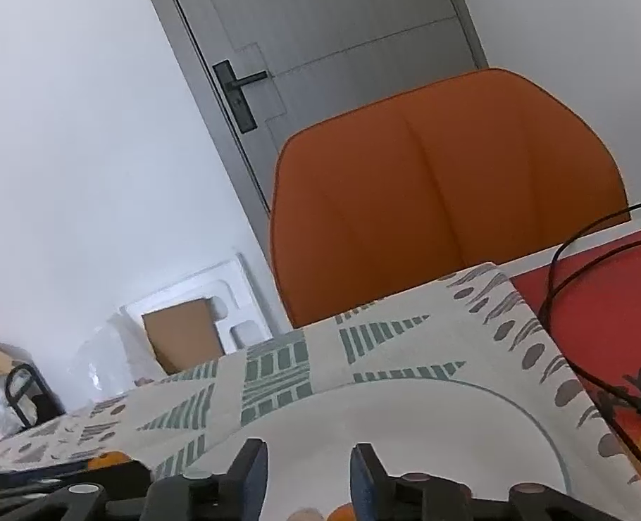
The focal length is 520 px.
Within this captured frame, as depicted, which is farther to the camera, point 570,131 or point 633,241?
point 570,131

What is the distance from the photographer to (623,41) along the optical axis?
0.80m

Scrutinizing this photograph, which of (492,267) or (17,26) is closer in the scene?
(492,267)

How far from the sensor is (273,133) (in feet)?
5.20

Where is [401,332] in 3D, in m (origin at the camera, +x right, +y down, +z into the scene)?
(0.063, 0.055, 0.402)

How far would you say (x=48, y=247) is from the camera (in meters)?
1.66

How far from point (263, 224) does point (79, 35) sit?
0.88m

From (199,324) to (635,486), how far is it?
1615 millimetres

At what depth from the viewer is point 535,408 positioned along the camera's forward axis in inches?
9.95

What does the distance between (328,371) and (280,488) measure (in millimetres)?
129

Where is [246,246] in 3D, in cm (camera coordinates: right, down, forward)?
(-23.6, -4.8, 169.1)

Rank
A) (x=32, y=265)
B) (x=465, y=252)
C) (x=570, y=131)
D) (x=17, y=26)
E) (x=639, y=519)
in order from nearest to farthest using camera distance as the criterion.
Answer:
(x=639, y=519), (x=570, y=131), (x=465, y=252), (x=17, y=26), (x=32, y=265)

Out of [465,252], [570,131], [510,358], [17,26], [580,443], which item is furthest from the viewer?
[17,26]

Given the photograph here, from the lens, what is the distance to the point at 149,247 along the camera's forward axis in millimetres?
1679

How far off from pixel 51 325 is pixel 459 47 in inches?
66.50

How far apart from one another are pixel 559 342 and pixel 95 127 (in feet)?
5.24

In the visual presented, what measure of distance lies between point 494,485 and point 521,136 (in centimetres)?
57.0

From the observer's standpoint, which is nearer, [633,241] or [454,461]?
[454,461]

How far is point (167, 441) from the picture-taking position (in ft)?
1.23

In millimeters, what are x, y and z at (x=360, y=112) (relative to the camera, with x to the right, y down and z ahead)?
(57, -213, 732)

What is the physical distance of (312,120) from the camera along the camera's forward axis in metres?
1.58

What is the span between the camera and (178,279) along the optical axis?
1.71m

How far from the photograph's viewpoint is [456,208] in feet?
2.31
